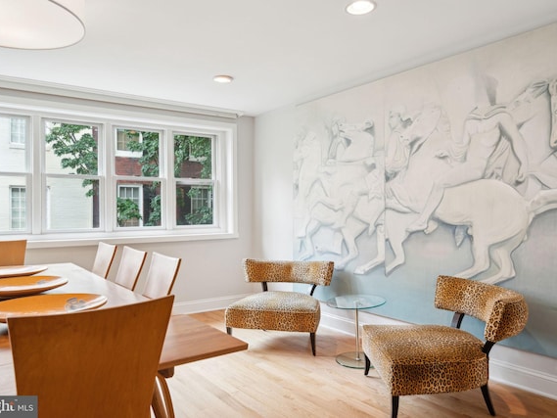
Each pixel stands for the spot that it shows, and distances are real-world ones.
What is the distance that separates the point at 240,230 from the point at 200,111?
1511 millimetres

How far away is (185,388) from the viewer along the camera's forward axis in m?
2.77

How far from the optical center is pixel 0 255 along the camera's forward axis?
130 inches

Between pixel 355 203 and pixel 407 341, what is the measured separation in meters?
1.66

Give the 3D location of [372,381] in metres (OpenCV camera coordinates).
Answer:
(0.65, 1.19, 2.85)

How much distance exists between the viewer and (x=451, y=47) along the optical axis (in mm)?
3010

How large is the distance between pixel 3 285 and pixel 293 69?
257 cm

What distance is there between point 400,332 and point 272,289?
8.45 ft

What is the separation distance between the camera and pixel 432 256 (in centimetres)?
316

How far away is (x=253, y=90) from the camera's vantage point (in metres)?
4.09

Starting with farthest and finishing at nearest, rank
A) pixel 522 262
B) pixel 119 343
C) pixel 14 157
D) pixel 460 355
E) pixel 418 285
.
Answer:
1. pixel 14 157
2. pixel 418 285
3. pixel 522 262
4. pixel 460 355
5. pixel 119 343

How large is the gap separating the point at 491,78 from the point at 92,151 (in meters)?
3.80

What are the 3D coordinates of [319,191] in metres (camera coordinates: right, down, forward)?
(0.42, -0.18, 4.24)

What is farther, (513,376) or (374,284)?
(374,284)

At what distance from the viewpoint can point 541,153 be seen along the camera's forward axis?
2560mm

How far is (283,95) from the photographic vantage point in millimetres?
4297

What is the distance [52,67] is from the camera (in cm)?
334

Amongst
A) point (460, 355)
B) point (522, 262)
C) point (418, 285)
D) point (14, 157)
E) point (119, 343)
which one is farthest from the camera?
point (14, 157)

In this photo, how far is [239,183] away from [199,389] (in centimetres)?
284

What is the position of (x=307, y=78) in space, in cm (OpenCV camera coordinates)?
(27, -118, 374)

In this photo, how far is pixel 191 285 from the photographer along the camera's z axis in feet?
15.5

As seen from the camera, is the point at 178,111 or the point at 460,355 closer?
the point at 460,355

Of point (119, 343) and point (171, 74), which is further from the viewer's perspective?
point (171, 74)
